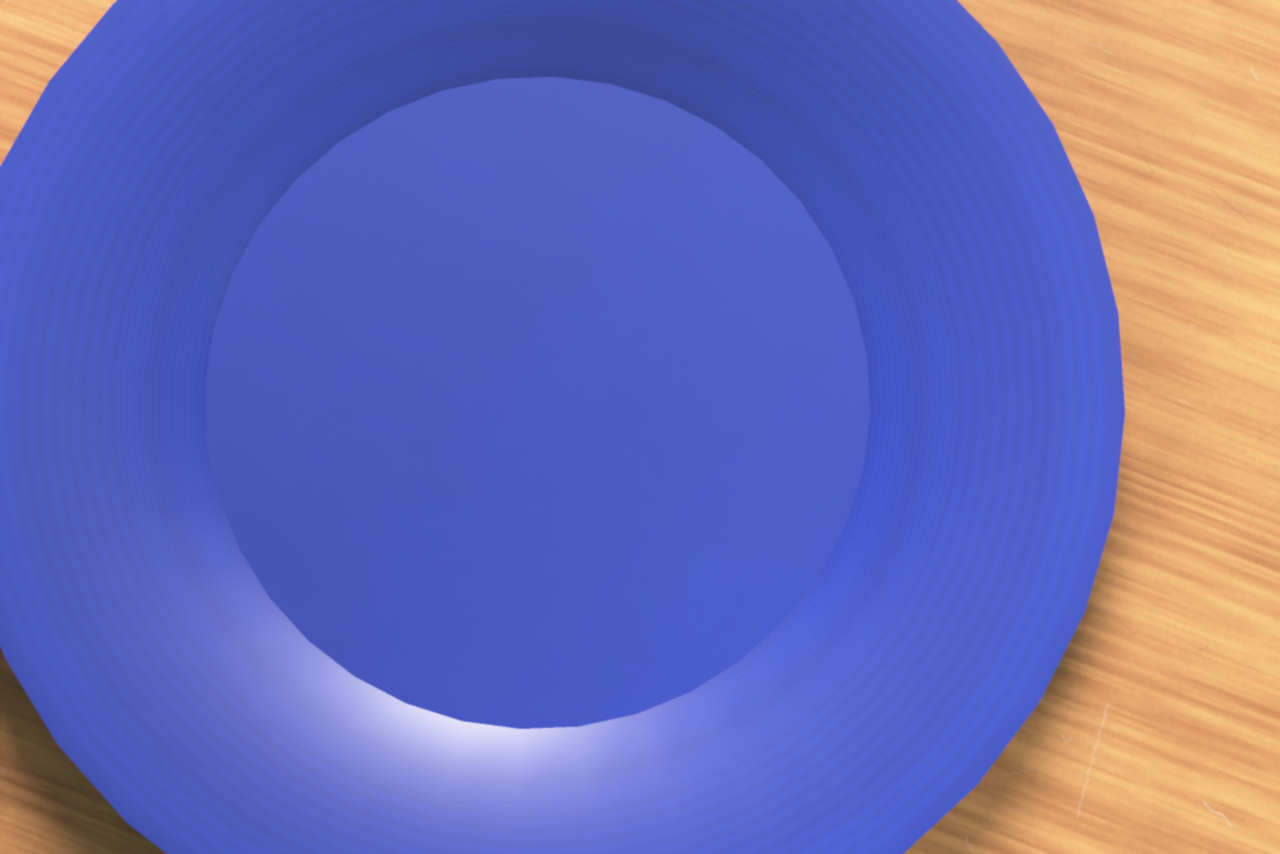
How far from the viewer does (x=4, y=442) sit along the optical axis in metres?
0.69

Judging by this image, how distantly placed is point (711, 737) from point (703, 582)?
3.0 cm

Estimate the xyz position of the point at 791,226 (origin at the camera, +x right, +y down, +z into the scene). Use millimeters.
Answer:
(29, -39, 709)

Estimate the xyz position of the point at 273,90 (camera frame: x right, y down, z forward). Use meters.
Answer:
(-0.070, -0.065, 0.708)

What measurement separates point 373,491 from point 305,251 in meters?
0.05

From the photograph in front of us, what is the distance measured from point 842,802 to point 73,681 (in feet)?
0.47

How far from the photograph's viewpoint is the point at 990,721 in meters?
0.68

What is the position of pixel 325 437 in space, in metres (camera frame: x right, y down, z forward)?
(-0.060, 0.002, 0.701)

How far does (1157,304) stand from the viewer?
710mm

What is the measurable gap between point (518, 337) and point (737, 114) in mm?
61

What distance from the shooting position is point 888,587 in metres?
0.69

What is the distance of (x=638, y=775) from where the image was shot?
2.247 feet

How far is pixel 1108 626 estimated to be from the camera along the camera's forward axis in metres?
0.70

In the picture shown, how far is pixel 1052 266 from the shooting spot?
2.289ft

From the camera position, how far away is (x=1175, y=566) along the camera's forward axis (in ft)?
2.30

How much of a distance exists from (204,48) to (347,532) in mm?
97

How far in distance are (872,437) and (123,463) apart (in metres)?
0.14

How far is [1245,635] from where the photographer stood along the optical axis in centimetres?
69.8
